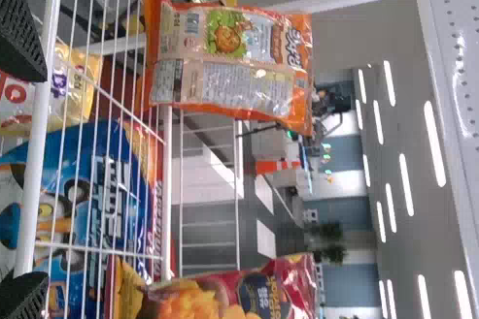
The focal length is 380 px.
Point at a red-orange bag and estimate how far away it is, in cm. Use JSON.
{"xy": [237, 63], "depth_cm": 47.2}
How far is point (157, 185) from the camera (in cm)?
52.8
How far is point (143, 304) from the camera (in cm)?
37.2
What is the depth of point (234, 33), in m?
0.475
